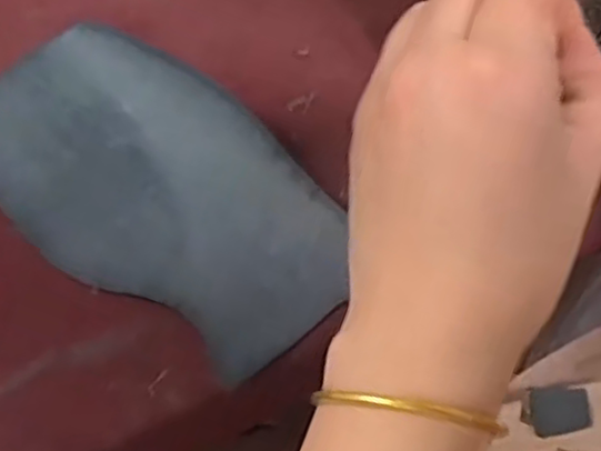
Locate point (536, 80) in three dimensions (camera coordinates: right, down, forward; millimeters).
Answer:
(60, -37, 198)

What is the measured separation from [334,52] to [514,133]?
21.2cm

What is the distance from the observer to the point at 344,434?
0.209 m

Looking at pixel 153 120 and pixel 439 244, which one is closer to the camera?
pixel 439 244

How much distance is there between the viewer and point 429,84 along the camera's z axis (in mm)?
202

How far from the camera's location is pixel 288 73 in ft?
1.295

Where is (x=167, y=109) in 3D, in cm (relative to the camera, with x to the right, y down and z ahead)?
(-6.5, -5.7, 37.5)

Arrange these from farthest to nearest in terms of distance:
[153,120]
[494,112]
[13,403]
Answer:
[153,120] > [13,403] > [494,112]

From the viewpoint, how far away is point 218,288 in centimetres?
35.1

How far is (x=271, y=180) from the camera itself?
1.182ft

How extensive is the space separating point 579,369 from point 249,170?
0.241 meters

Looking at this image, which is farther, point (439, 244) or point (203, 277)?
point (203, 277)

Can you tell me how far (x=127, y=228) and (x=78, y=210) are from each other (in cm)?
2.6

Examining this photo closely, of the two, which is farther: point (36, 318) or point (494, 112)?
point (36, 318)

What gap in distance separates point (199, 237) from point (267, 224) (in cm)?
3.2

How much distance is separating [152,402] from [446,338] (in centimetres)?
18.1

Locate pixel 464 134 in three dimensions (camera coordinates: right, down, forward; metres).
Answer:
(0.042, -0.023, 0.197)

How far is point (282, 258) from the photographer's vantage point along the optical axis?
0.356 m

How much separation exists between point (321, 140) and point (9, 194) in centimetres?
15.2

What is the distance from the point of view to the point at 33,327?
1.138 feet

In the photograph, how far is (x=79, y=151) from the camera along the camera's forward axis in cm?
37.3

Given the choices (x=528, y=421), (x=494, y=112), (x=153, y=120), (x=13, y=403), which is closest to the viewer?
(x=494, y=112)

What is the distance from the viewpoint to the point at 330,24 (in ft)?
1.310
